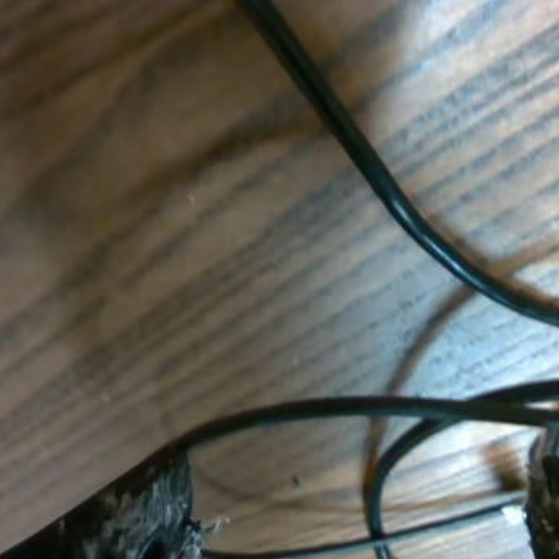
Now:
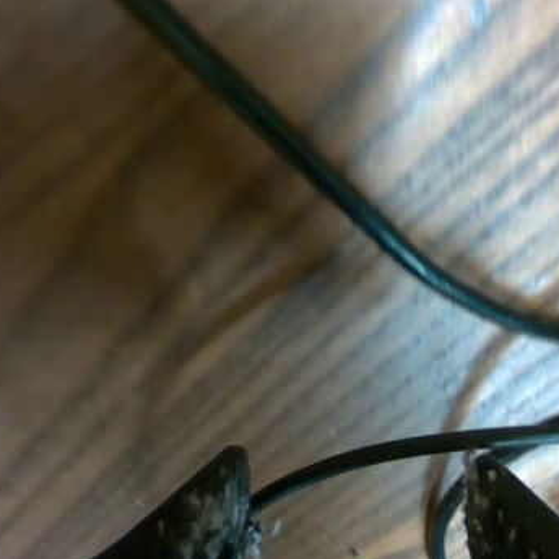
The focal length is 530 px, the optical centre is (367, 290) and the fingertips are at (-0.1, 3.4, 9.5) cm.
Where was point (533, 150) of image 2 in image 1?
[521, 128]
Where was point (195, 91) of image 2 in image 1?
[228, 11]
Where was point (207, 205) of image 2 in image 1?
[219, 122]
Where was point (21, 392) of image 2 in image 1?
[14, 269]
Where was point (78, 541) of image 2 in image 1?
[40, 425]
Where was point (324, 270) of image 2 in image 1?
[316, 204]
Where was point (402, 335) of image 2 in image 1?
[375, 280]
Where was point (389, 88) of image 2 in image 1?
[401, 45]
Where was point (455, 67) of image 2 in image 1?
[464, 36]
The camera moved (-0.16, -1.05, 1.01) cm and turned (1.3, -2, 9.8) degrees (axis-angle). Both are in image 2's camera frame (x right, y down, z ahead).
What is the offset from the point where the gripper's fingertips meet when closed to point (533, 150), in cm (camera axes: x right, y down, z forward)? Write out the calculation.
Same point in image 1: (521, 128)
Lens distortion: small
With the camera's turn undone = (521, 128) rotated by (-1.3, 2, -9.8) degrees = (511, 114)
Disparity in y = 114 − 150 = -36 px
Pixels from centre = 114 − 290 = -176 px
Depth = (focal length × move down − pixels from centre × move ahead) ÷ disparity = (530 × (-1.05) − (-176) × 1.01) ÷ (-36) = (-556.5 − (-177.76)) ÷ (-36) = -378.74 ÷ (-36) = 10.5 cm
Right of the camera = (x − centre x) × depth ÷ focal length = (533 − 367) × 10.5 ÷ 530 = 3.3 cm
Down from the camera = (y − centre y) × depth ÷ focal length = (150 − 290) × 10.5 ÷ 530 = -2.8 cm
Offset = (right, down, depth) − fingertips = (3.3, -2.8, 10.5) − (-0.1, 3.4, 9.5) = (3.4, -6.2, 1.0) cm
Between the fingers? no
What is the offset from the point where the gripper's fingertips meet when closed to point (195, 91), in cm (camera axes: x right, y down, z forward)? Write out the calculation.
Same point in image 1: (228, 11)
Lens distortion: small
With the camera's turn undone = (228, 11) rotated by (-1.3, 2, -9.8) degrees = (206, 54)
Disparity in y = 54 − 91 = -37 px
Pixels from centre = 54 − 290 = -236 px
Depth = (focal length × move down − pixels from centre × move ahead) ÷ disparity = (530 × (-1.05) − (-236) × 1.01) ÷ (-37) = (-556.5 − (-238.36)) ÷ (-37) = -318.14 ÷ (-37) = 8.6 cm
Right of the camera = (x − centre x) × depth ÷ focal length = (195 − 367) × 8.6 ÷ 530 = -2.8 cm
Down from the camera = (y − centre y) × depth ÷ focal length = (91 − 290) × 8.6 ÷ 530 = -3.2 cm
Offset = (right, down, depth) − fingertips = (-2.8, -3.2, 8.6) − (-0.1, 3.4, 9.5) = (-2.7, -6.6, -0.9) cm
Between the fingers? no
